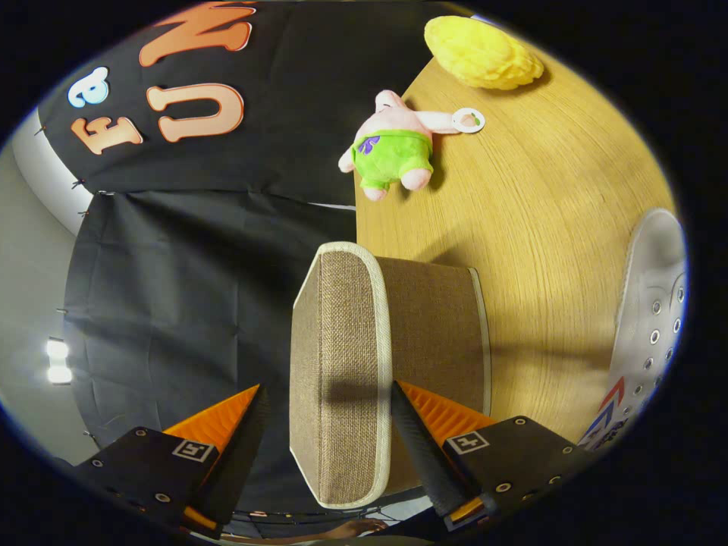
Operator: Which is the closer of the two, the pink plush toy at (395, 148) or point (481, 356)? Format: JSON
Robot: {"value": "point (481, 356)"}
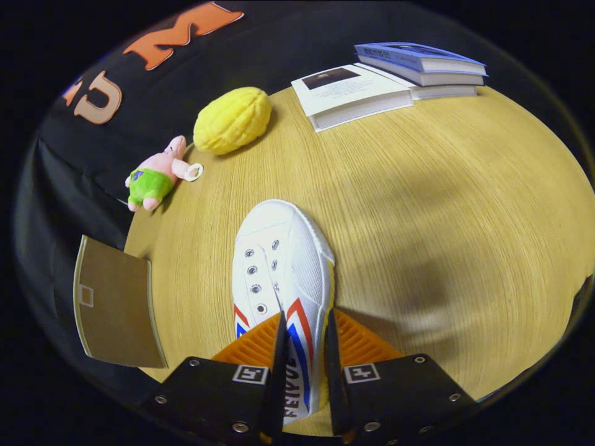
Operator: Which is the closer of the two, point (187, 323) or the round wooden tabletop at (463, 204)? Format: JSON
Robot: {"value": "round wooden tabletop at (463, 204)"}
